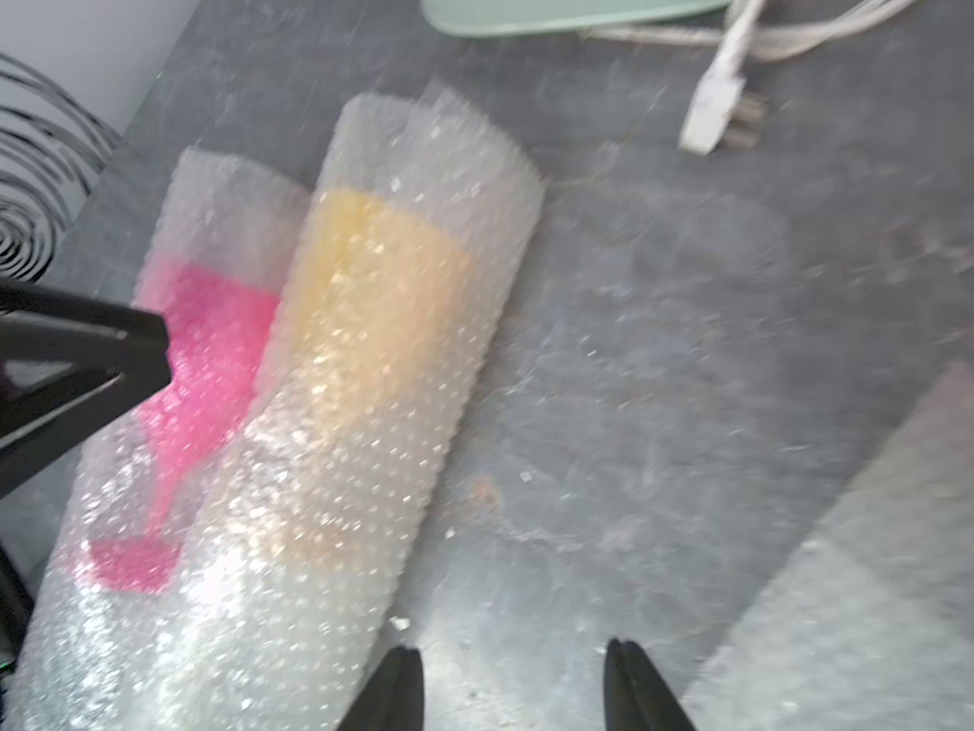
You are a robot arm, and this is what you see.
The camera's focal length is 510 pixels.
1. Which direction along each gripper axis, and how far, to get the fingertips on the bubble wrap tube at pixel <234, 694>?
It's 12.8 cm left, 13.5 cm down and 8.3 cm forward in the gripper's frame.
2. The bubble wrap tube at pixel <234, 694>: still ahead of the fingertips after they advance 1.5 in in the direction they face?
Yes
